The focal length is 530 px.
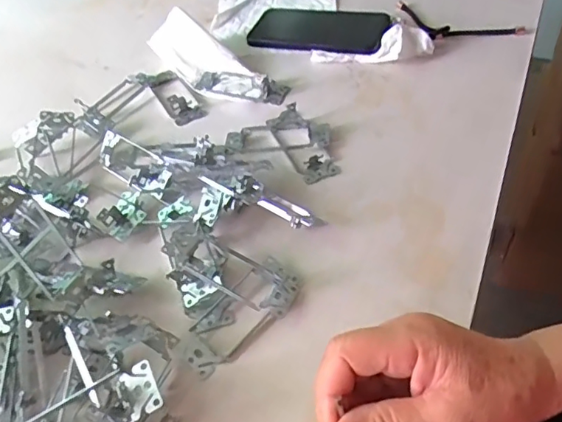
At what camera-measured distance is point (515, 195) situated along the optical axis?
3.120 feet

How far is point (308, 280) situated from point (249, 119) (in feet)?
0.713

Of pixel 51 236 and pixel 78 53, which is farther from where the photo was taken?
pixel 78 53

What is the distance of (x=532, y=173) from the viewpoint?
91.1cm

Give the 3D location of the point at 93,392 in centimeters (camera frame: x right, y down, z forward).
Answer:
(-12.0, 11.6, 34.2)

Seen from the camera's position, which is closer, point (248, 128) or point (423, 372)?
point (423, 372)

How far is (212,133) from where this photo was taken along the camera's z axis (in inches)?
21.94

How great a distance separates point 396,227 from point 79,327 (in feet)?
0.858

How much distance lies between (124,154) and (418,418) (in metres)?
0.366

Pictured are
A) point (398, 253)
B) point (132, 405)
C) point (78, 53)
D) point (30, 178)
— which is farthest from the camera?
point (78, 53)

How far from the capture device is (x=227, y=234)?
1.519 ft

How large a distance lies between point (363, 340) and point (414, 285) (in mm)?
122

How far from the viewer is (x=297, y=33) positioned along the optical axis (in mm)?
691

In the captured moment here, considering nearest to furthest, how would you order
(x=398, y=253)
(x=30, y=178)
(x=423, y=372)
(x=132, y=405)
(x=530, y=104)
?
(x=423, y=372)
(x=132, y=405)
(x=398, y=253)
(x=30, y=178)
(x=530, y=104)

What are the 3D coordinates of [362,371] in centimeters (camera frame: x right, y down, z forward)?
(4.6, 9.0, 29.9)

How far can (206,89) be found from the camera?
59.7 cm

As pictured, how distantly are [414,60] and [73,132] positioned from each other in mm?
377

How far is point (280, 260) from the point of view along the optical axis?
42.8 cm

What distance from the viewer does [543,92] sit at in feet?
3.727

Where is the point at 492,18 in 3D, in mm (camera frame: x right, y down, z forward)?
(327, -297, 826)

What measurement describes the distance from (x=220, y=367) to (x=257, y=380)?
3.1 centimetres

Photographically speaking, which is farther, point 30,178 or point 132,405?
point 30,178

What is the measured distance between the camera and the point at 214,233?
0.464 meters
